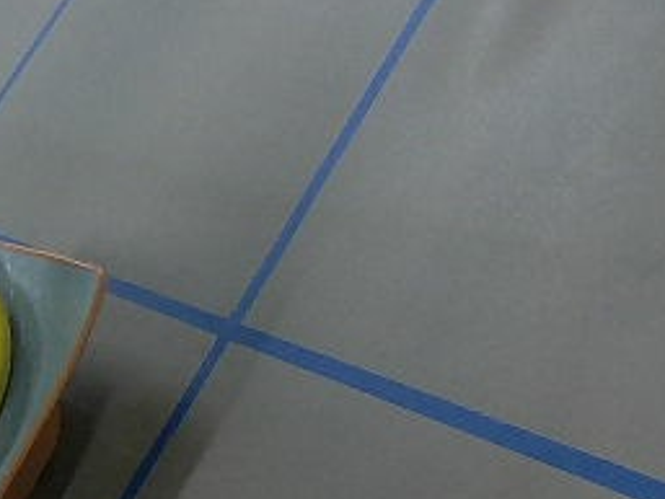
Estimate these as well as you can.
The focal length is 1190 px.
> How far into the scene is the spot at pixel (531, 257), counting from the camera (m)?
0.530
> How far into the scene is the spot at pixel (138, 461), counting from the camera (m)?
0.621
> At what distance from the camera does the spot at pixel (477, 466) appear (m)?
0.486
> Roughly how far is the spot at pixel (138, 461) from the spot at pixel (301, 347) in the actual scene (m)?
0.109
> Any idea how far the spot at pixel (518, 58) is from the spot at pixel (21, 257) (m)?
0.300
